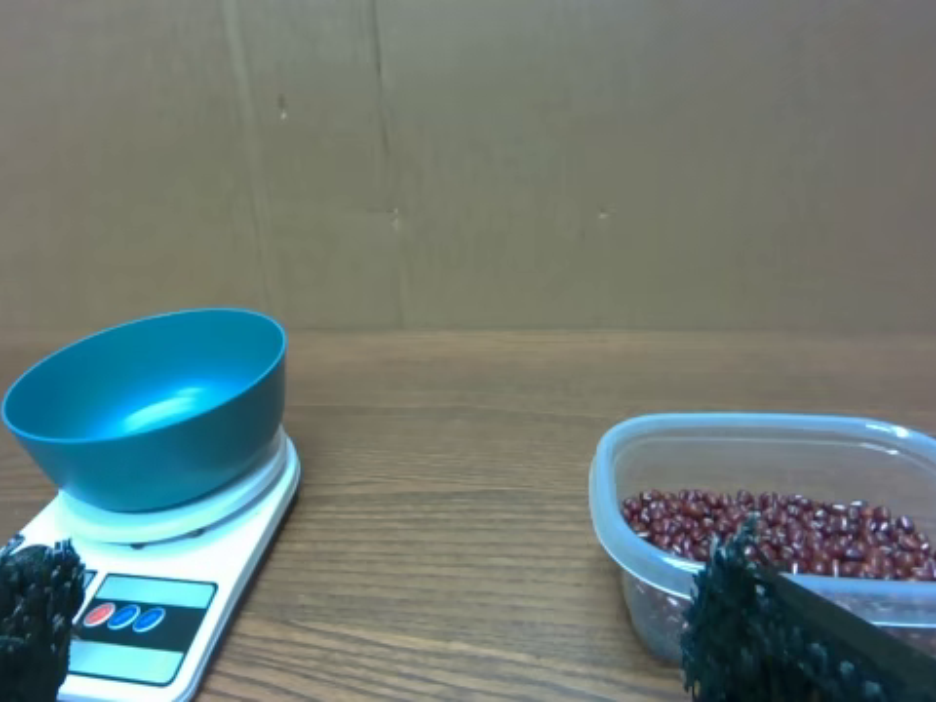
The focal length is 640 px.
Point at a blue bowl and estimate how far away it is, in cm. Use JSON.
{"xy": [145, 410], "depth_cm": 44.9}
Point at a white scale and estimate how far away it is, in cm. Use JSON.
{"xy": [174, 558], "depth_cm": 34.2}
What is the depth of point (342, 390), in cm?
54.8
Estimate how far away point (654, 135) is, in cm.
52.2
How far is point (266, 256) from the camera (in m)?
0.662
